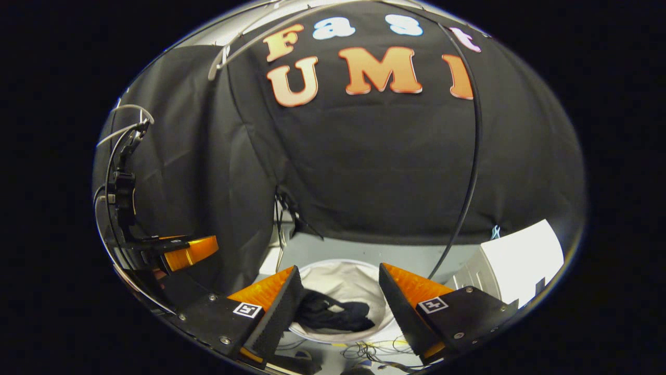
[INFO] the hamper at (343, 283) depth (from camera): 632 millimeters
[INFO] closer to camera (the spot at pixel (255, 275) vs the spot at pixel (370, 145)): the spot at pixel (370, 145)
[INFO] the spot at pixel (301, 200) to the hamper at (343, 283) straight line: 669 millimeters
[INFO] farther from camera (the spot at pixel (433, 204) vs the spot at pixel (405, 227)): the spot at pixel (405, 227)
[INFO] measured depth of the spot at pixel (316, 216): 1134 millimeters
